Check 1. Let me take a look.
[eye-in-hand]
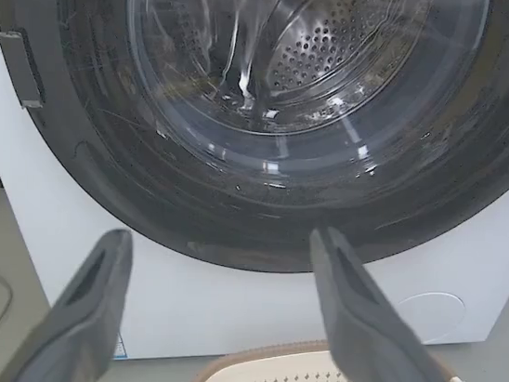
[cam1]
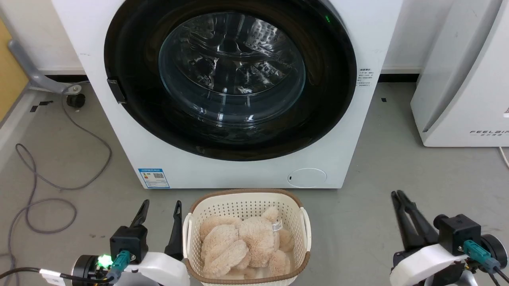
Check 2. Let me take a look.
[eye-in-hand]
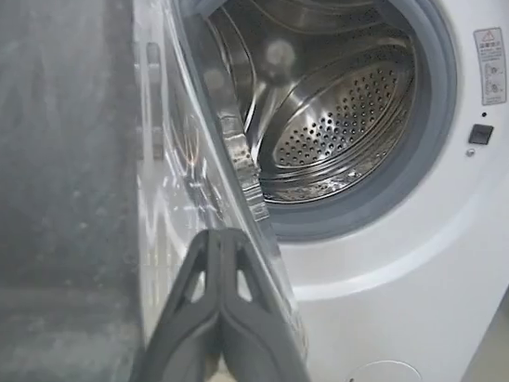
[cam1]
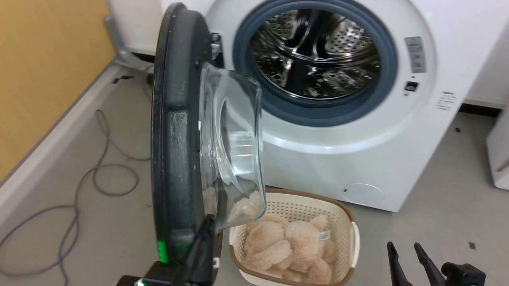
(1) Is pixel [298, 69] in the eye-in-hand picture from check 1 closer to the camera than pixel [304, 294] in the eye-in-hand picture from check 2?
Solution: Yes.
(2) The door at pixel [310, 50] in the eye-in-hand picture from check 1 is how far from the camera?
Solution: Approximately 18.2 inches.
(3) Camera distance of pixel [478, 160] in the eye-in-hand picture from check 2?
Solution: Approximately 21.2 inches.
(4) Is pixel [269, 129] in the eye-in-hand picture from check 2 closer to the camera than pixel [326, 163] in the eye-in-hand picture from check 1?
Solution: No.
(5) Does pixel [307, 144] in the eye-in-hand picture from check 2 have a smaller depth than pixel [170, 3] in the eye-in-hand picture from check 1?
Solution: No.
